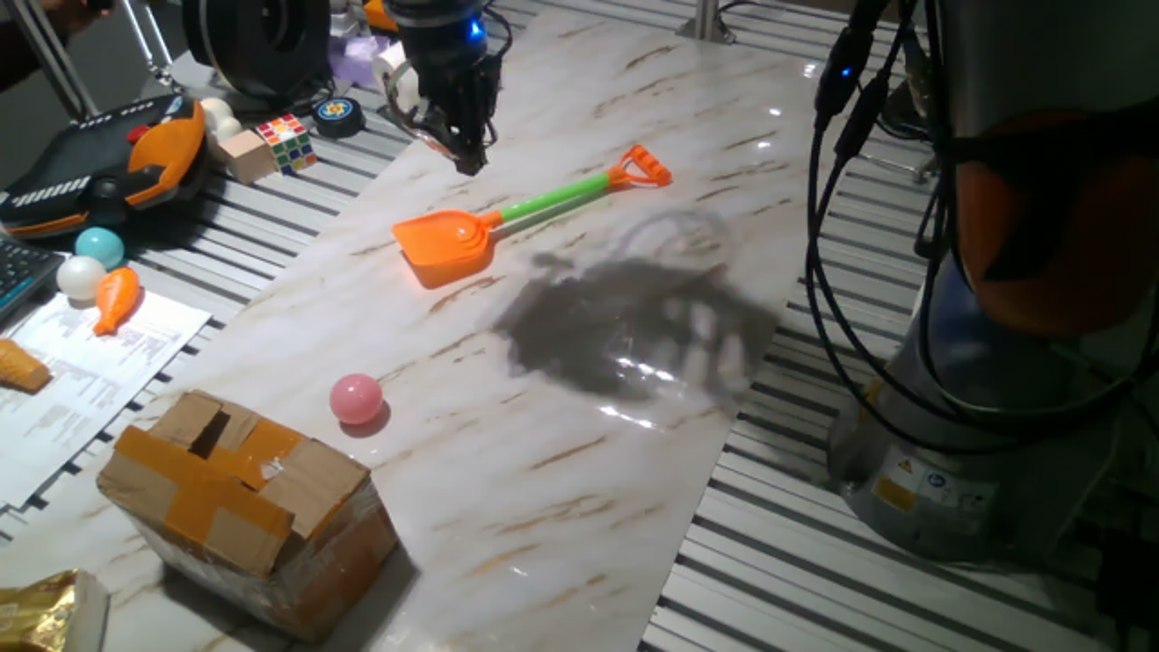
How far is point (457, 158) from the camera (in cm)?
81.8
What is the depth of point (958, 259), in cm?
52.5
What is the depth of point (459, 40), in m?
0.709
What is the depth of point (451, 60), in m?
0.719
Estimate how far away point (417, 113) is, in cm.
74.6
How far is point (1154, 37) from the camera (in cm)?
42.9
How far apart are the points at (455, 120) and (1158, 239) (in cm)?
56.3
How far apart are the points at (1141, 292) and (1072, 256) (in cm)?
4.4
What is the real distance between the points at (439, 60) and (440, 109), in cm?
5.3
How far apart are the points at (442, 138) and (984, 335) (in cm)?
48.5
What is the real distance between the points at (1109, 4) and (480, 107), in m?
0.523
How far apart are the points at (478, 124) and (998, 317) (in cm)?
50.2
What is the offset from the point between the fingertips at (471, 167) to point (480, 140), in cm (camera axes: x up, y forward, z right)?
2.3, -2.1, 1.2
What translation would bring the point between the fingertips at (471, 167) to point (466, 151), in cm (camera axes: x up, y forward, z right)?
1.0, -3.2, -0.1
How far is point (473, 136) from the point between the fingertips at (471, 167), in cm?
3.6
